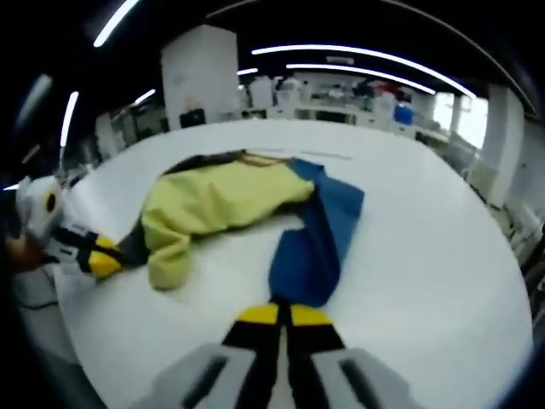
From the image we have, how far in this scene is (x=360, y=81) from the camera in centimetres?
426.9

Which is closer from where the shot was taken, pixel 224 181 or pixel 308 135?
pixel 224 181

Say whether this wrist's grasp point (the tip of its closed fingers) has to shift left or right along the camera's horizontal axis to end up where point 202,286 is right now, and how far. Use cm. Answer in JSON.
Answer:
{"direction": "left", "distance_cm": 8.3}

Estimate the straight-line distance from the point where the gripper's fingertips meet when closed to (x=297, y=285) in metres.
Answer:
0.008

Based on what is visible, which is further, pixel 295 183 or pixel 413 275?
pixel 295 183

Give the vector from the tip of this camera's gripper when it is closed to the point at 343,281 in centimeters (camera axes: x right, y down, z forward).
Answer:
(4.7, -0.1, 2.1)

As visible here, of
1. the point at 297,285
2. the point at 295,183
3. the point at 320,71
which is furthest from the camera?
the point at 320,71

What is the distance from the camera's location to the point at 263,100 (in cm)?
204.3

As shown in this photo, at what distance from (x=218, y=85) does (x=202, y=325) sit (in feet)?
10.97

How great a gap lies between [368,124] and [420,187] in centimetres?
203.8

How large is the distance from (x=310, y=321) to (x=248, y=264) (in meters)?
0.10

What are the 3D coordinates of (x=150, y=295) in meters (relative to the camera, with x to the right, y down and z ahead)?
(-0.131, 0.075, 0.135)

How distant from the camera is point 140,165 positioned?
19.91 inches

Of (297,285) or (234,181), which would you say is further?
(234,181)

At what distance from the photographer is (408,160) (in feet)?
1.36

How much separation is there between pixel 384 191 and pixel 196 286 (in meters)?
0.31

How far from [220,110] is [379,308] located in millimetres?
3163

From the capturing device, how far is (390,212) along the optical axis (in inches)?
8.82

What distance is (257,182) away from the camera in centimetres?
28.9

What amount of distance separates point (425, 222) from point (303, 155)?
30.6 cm

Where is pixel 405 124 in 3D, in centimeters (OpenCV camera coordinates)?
(160.6, -122.8, 160.6)

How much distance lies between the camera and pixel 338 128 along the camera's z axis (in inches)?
28.65

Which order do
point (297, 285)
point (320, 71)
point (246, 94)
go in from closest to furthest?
point (297, 285) → point (246, 94) → point (320, 71)

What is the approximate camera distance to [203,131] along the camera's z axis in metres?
0.85

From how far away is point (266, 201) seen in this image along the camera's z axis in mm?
218

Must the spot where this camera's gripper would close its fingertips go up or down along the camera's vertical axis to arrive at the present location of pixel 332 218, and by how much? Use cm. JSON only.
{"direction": "up", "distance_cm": 5.8}

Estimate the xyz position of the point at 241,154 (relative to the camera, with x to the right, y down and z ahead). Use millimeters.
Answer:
(-87, -152, 382)
